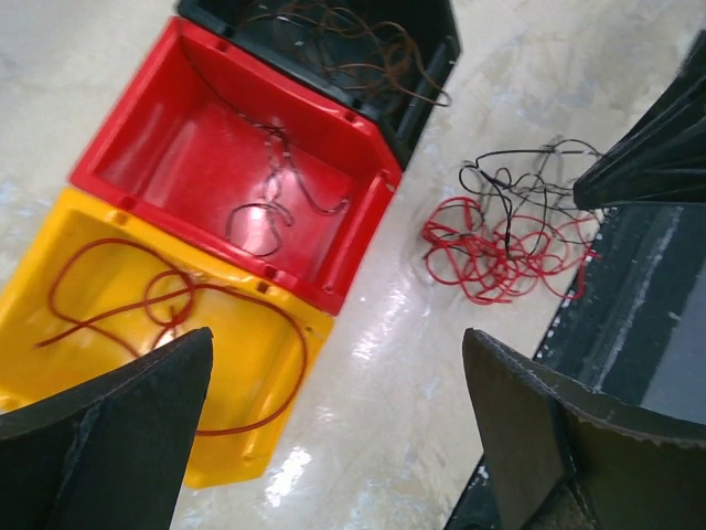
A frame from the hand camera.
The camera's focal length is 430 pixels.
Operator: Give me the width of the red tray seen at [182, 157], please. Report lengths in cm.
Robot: Something like 11.9 centimeters.
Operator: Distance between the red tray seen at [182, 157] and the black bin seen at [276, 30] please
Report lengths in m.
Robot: My estimate is 0.131 meters.
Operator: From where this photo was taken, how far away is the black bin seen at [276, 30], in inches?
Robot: 13.7 inches or so.
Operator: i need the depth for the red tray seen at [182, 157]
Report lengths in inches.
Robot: 12.7 inches.
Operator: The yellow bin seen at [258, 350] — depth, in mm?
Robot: Approximately 322 millimeters.
